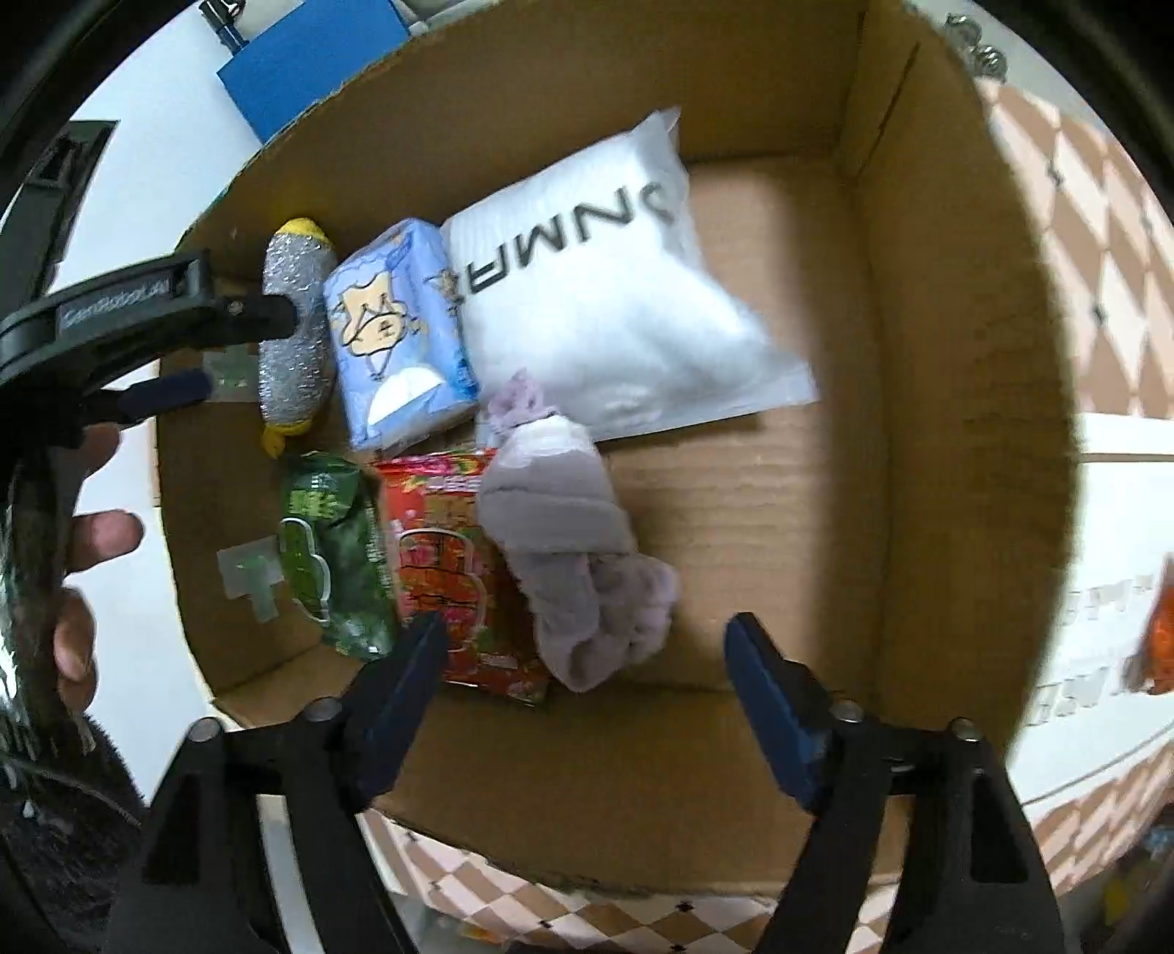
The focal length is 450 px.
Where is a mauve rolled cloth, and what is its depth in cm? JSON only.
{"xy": [573, 558], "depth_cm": 13.5}
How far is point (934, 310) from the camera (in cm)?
10.0
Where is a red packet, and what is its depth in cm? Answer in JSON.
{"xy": [448, 566], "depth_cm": 18.2}
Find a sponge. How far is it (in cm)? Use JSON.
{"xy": [296, 368], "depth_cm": 20.0}
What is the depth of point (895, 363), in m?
0.139
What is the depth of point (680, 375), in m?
0.133
